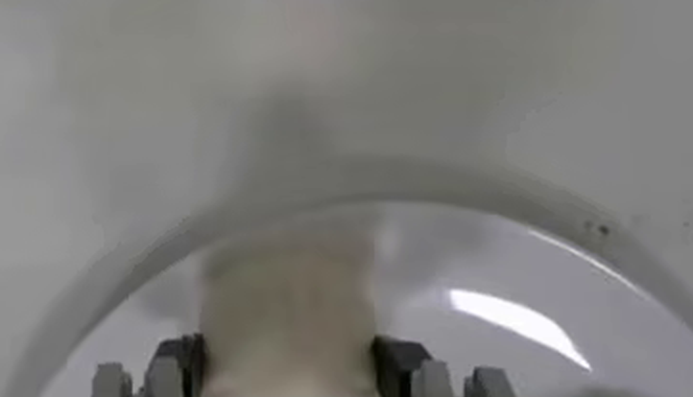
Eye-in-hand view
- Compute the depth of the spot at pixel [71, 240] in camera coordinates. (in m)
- about 0.252 meters
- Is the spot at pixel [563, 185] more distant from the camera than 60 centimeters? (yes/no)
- no
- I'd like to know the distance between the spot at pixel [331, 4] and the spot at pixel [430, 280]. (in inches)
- about 5.1 inches
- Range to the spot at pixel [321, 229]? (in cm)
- about 24.4 centimeters
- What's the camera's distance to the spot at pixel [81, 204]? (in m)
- about 0.254 meters
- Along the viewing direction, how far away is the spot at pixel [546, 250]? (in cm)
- about 25.7 centimeters
